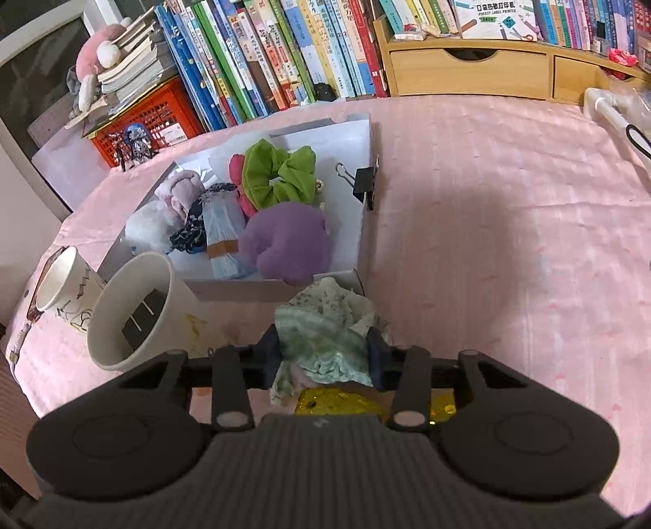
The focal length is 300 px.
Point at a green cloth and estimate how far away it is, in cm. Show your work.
Location: (265, 162)
Endpoints: (242, 174), (314, 174)
Apparent span = 314 - 242 = 72 px
True span: about 6.3 cm
Distance = focal length * true span / apparent span = 300 * 6.3 / 72 = 26.2 cm
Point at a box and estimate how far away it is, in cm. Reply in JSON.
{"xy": [344, 142], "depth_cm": 33.9}
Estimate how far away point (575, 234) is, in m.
0.177
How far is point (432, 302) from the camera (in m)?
0.190
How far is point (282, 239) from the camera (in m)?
0.217
